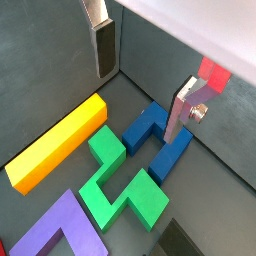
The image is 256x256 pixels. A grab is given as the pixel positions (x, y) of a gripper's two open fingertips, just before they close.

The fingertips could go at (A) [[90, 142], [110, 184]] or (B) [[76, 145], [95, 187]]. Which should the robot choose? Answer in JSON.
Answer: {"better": "A", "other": "finger_hits_object"}

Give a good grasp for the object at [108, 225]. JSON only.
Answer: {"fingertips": [[120, 189], [156, 236]]}

